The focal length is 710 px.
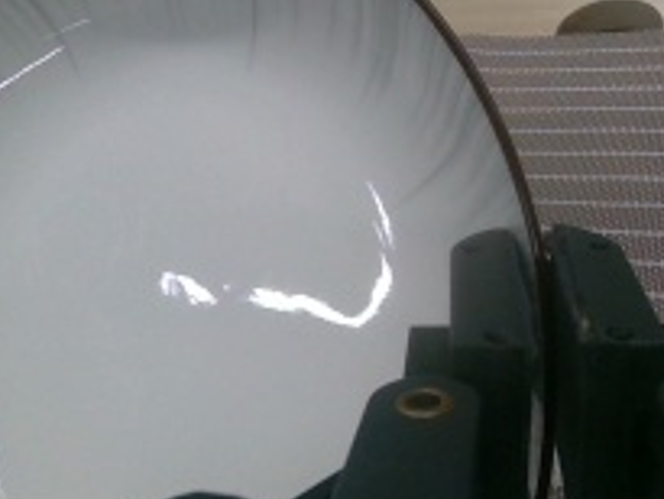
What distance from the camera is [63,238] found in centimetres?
18.2

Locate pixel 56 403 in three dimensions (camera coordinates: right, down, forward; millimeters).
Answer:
(-64, 37, 183)

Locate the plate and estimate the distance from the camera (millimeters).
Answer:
(137, 247), 177 millimeters

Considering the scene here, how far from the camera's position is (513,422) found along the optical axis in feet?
0.245

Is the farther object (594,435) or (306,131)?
(306,131)

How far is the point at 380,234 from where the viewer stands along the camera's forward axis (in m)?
0.147

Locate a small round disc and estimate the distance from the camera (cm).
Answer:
[607,17], 31.5 cm

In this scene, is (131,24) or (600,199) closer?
(131,24)

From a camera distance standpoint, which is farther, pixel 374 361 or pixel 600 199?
pixel 600 199

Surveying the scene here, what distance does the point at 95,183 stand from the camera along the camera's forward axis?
0.179 metres

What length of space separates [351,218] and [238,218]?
30 millimetres

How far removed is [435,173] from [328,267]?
0.036 metres

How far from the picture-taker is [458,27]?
35.5 centimetres

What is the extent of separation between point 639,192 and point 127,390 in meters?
0.186

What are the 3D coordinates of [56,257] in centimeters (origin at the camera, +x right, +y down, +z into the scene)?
(-6.4, 0.2, 18.3)

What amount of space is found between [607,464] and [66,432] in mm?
144

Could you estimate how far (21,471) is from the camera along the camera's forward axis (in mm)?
184

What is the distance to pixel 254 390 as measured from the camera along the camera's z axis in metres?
0.164

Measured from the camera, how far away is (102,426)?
179 mm
